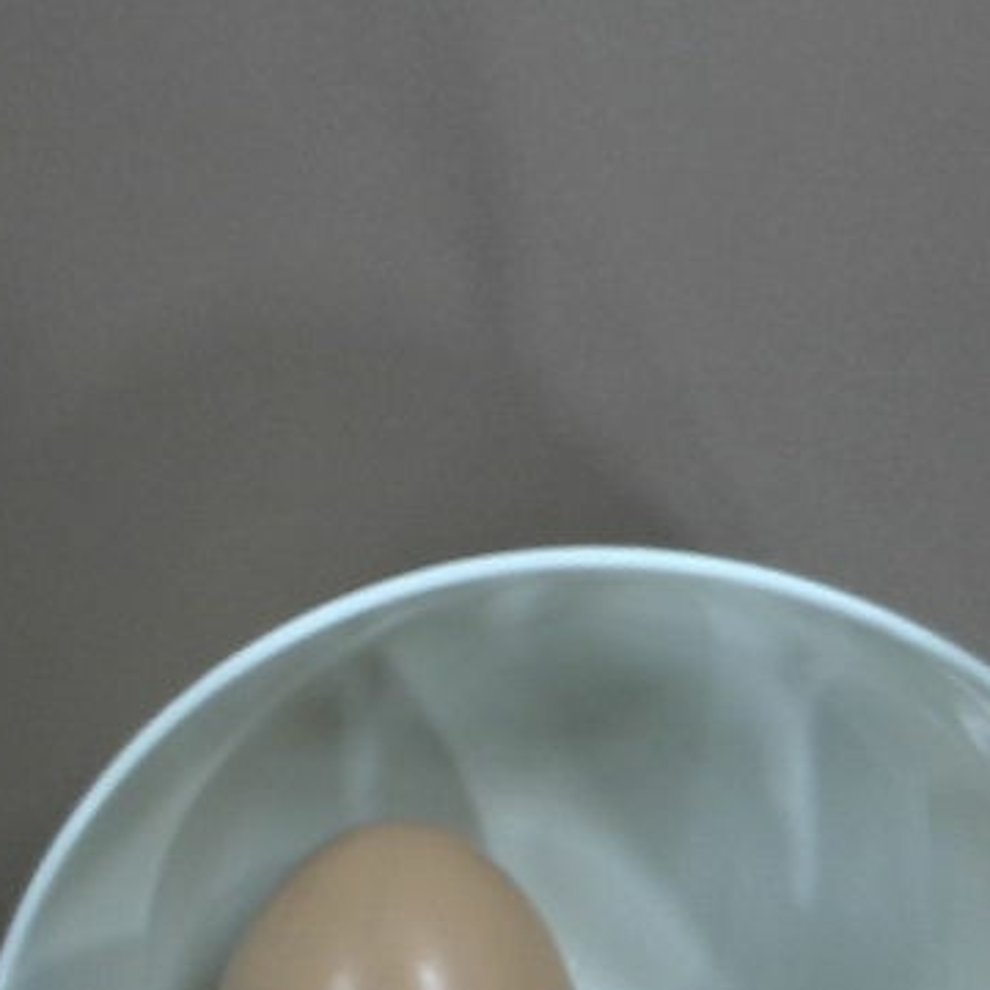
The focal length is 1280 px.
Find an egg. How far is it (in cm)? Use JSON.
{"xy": [397, 933], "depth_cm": 13.6}
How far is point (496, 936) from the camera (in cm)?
14.0
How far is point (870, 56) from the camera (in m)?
0.18
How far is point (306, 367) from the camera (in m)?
0.17
